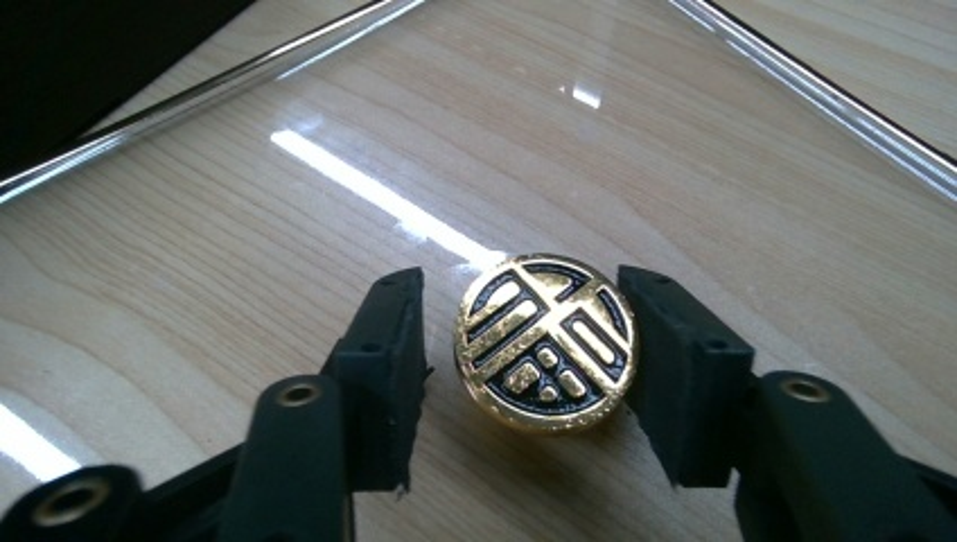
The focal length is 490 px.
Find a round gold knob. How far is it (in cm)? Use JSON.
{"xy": [547, 339], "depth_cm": 8.3}
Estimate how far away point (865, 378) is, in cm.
11.2
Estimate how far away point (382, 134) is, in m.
0.145
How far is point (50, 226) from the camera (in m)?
0.131
